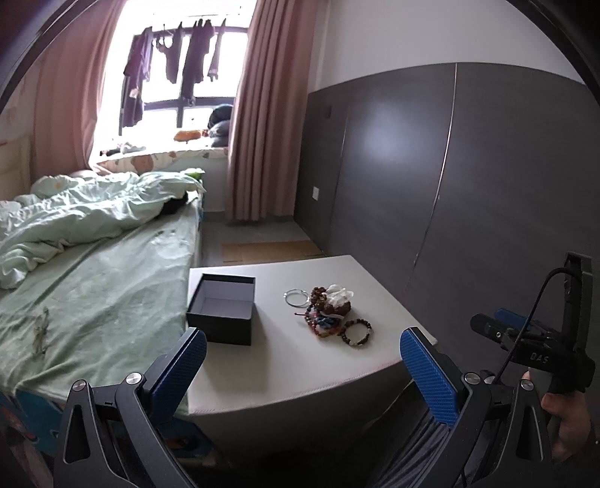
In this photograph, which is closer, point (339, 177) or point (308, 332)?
point (308, 332)

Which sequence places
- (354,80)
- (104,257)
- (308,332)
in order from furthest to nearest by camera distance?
1. (354,80)
2. (104,257)
3. (308,332)

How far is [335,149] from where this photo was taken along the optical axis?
1.330 meters

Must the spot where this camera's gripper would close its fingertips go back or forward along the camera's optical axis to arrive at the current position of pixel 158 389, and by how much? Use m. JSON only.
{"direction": "back", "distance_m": 0.068}

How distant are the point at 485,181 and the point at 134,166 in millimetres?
2185

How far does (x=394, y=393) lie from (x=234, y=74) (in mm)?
2991

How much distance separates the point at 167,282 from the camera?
45.3 cm

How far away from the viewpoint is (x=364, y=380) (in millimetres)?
319

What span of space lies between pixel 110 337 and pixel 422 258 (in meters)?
0.967

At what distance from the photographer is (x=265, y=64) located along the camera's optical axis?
125.9 cm

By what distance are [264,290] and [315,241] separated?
1.257 metres

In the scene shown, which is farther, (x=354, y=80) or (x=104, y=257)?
(x=354, y=80)

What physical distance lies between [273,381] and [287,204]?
1.816 m

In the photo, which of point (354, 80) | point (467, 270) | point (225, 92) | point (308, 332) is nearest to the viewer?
point (308, 332)

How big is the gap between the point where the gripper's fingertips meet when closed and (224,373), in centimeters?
23.6

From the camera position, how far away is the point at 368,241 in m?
1.130

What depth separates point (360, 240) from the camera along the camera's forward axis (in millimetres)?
1189

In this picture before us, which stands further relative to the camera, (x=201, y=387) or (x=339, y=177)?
(x=339, y=177)

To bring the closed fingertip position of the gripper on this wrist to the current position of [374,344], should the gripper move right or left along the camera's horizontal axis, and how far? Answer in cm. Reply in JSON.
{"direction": "right", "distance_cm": 12.7}

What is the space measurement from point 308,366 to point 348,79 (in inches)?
61.71

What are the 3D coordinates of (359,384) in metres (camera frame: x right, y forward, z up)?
(0.090, 0.320, -0.193)

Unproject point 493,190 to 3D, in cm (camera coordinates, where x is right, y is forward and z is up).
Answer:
(57.3, 49.0, 21.1)

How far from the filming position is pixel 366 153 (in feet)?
3.470

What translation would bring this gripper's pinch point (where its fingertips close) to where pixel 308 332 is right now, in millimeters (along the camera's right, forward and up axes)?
(11, 265, -91)

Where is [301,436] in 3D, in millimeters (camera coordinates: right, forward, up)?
(-1, 391, -374)

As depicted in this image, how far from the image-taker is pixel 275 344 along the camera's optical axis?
0.360 metres

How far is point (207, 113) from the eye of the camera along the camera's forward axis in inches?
84.20
